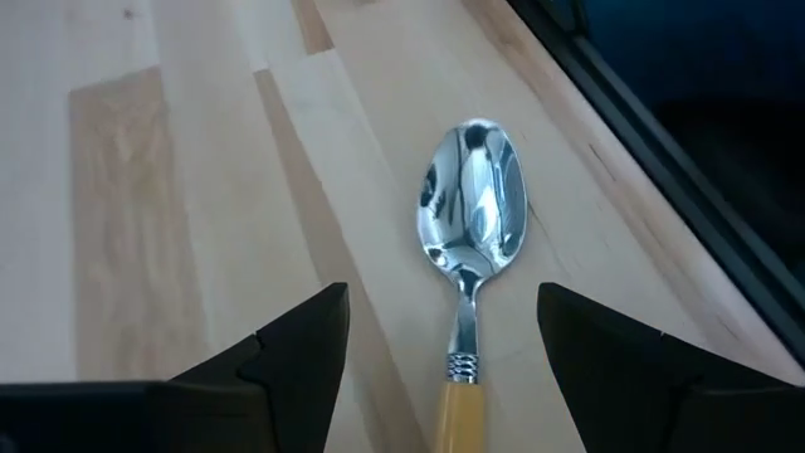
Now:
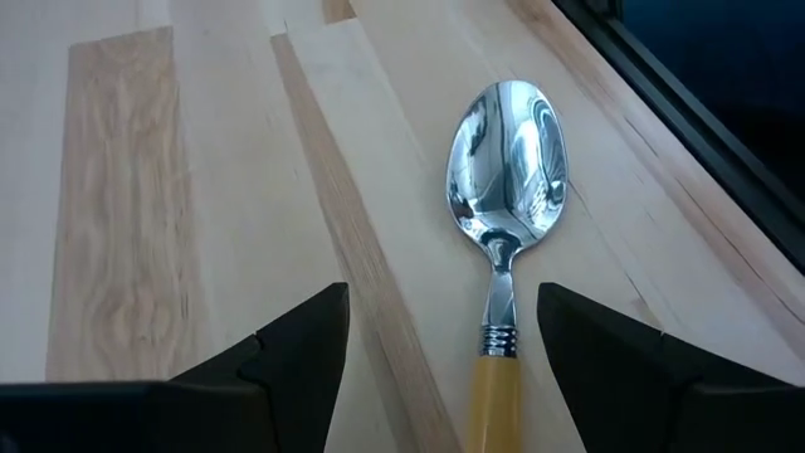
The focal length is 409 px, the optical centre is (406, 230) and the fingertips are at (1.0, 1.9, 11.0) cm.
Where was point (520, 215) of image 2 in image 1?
[482, 250]
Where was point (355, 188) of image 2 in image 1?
[336, 222]
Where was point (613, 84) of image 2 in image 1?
[578, 110]
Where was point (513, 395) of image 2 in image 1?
[477, 417]
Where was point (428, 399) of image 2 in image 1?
[403, 418]
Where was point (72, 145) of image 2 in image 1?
[79, 192]
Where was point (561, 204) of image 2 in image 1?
[521, 238]
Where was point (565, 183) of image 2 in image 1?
[525, 217]
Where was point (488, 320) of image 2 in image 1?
[454, 348]
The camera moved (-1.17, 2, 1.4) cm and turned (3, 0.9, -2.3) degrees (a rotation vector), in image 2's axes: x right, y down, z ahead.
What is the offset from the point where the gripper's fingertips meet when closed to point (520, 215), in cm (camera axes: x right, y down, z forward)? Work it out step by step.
Match in image 1: (482, 250)
Lens distortion: small
Corrected for the turn = (482, 250) rotated by (-3, -0.9, 2.3) degrees = (474, 274)
Disparity in y = 274 - 215 = 59 px
Pixels from centre = 274 - 230 = 44 px
Depth = (focal length · move down - pixels from centre · move ahead) / disparity = (409 · 2 - 44 · 1.4) / 59 = (818 - 61.6) / 59 = 756.4 / 59 = 12.8 cm
Right of the camera = (x - centre x) · depth / focal length = (520 - 406) · 12.8 / 409 = 3.6 cm
Down from the camera = (y - centre y) · depth / focal length = (215 - 230) · 12.8 / 409 = -0.5 cm
From the fingertips = (right, down, depth) - fingertips = (3.6, -0.5, 12.8) - (1.0, 1.9, 11.0) = (2.6, -2.4, 1.8) cm
Between the fingers? no
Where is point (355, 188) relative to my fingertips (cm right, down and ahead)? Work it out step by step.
Match in image 1: (336, 222)
Lens distortion: small
Corrected for the turn = (336, 222) rotated by (-3, -0.9, 2.3) degrees = (329, 240)
Disparity in y = 240 - 188 = 52 px
Pixels from centre = 240 - 230 = 10 px
Depth = (focal length · move down - pixels from centre · move ahead) / disparity = (409 · 2 - 10 · 1.4) / 52 = (818 - 14) / 52 = 804 / 52 = 15.5 cm
Right of the camera = (x - centre x) · depth / focal length = (355 - 406) · 15.5 / 409 = -1.9 cm
Down from the camera = (y - centre y) · depth / focal length = (188 - 230) · 15.5 / 409 = -1.6 cm
From the fingertips = (right, down, depth) - fingertips = (-1.9, -1.6, 15.5) - (1.0, 1.9, 11.0) = (-2.9, -3.5, 4.5) cm
Between the fingers? no
